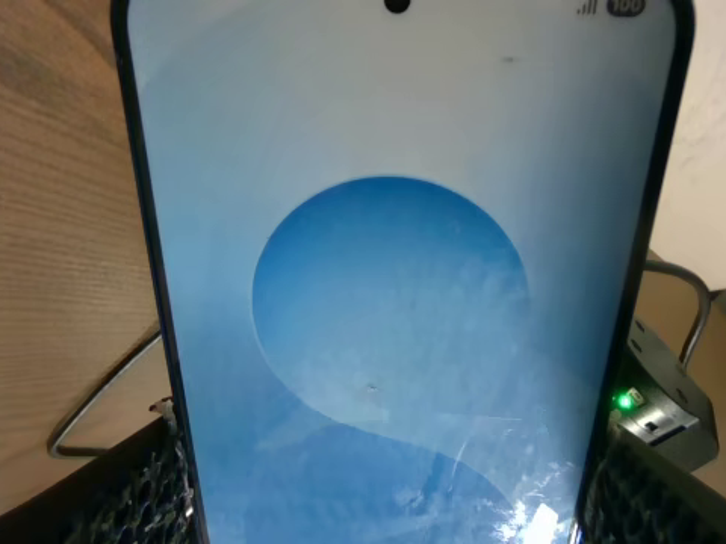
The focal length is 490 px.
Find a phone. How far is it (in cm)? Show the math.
Location: (400, 151)
Edges: (153, 272), (639, 272)
Span in pixels = 639 - 153 = 486 px
Actual span: about 7.6 cm
Distance from the camera = focal length * actual span / span in pixels = 490 * 7.6 / 486 = 7.7 cm
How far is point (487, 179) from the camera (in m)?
0.07
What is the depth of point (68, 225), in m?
0.18
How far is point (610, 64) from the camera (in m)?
0.07
